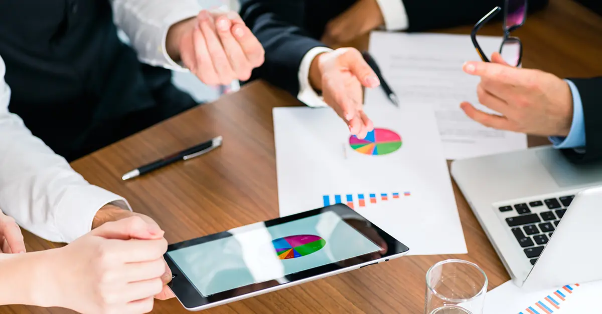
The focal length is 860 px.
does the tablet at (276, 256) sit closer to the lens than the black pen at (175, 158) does Yep.
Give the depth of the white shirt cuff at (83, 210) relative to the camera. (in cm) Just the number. 96.6
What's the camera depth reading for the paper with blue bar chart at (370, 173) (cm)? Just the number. 105.1
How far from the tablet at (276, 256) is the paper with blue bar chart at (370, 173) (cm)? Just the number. 20.6
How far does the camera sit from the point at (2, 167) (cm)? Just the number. 101.9
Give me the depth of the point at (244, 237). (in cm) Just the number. 92.6
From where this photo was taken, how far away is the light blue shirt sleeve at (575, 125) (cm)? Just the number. 105.8
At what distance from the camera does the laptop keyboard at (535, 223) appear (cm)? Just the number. 96.4
